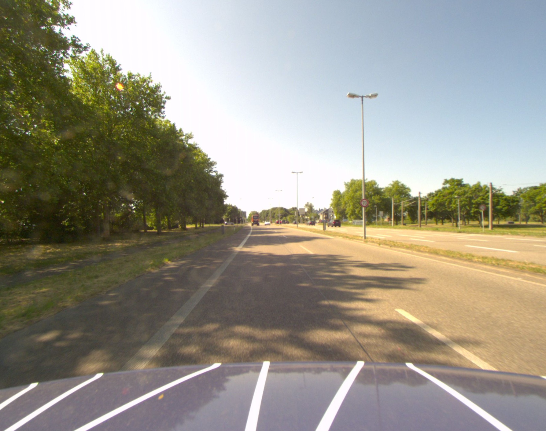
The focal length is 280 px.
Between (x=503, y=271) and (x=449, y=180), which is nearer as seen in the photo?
(x=503, y=271)

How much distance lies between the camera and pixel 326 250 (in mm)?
14884

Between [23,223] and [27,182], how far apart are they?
55.6 feet

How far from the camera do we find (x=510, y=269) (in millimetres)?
8351

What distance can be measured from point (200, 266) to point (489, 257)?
12.0 m

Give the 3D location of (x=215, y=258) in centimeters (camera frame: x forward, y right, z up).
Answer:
(1241, -262, -196)

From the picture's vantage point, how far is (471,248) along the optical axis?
51.7ft

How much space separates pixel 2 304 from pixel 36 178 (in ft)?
26.5

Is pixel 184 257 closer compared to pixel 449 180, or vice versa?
pixel 184 257

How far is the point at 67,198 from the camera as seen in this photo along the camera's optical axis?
26.1 metres

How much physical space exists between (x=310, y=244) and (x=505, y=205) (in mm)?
73133

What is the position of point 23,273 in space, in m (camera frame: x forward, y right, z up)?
(11.10, -10.22, -2.36)

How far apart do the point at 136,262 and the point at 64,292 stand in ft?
17.2

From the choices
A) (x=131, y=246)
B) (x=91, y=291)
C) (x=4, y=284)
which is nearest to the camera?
(x=91, y=291)

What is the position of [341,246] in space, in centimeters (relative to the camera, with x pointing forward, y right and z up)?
(1624, 397, -184)

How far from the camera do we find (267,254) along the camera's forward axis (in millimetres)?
13297

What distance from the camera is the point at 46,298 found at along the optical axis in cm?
646

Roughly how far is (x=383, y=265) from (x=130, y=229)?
49.9 m

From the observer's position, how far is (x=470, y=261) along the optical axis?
33.1 feet

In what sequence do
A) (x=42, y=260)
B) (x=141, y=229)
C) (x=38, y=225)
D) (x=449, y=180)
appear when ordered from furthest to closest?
1. (x=449, y=180)
2. (x=141, y=229)
3. (x=38, y=225)
4. (x=42, y=260)

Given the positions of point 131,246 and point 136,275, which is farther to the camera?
point 131,246

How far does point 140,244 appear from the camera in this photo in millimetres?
23362

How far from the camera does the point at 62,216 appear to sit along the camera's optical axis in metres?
25.3
